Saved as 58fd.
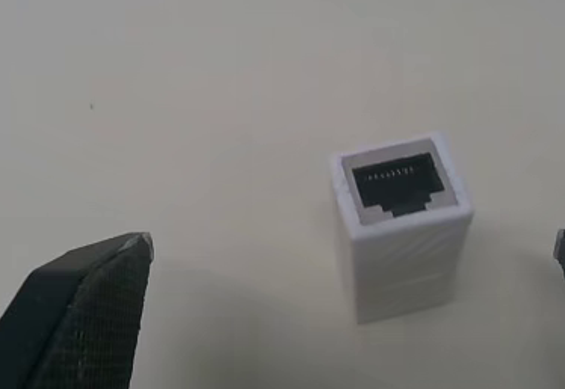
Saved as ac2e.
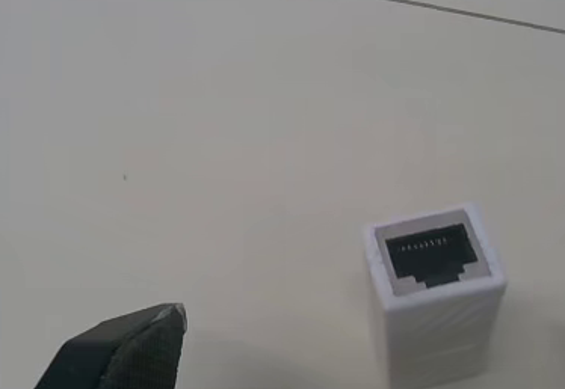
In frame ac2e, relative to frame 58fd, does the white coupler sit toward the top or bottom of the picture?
bottom
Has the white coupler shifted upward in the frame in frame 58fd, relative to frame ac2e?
yes
